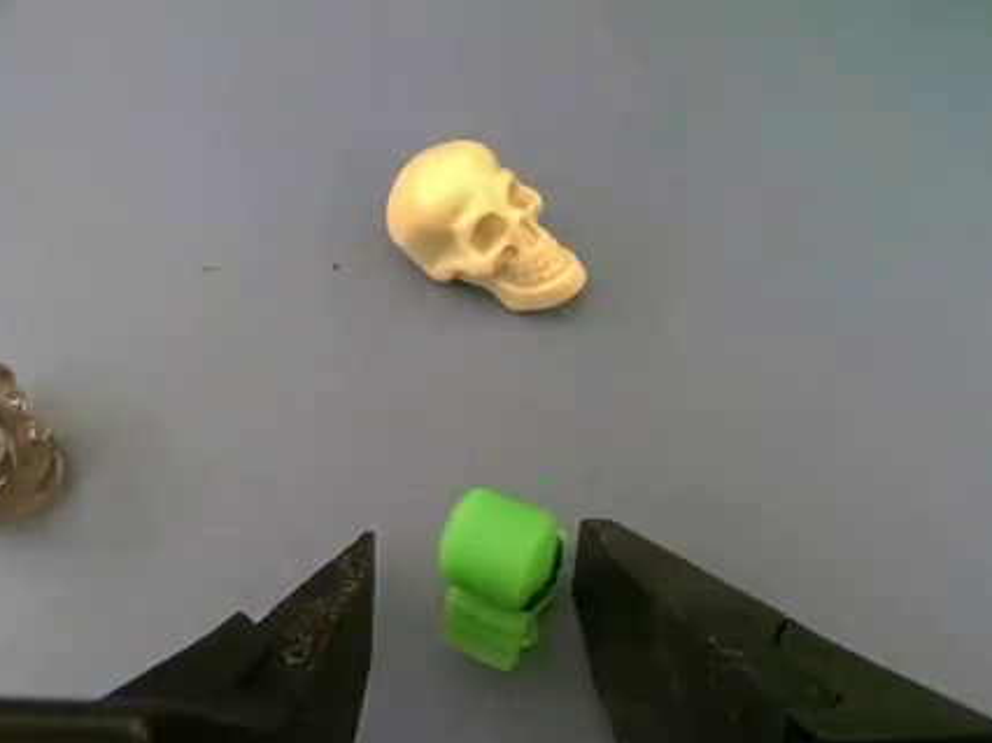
Next: overall length of the cream skull at pixel (x=469, y=234). The overall length of the cream skull at pixel (x=469, y=234) works out to 3.3 cm.
Is the breadth of the cream skull at pixel (x=469, y=234) smaller than 0.8 cm? (Y/N) N
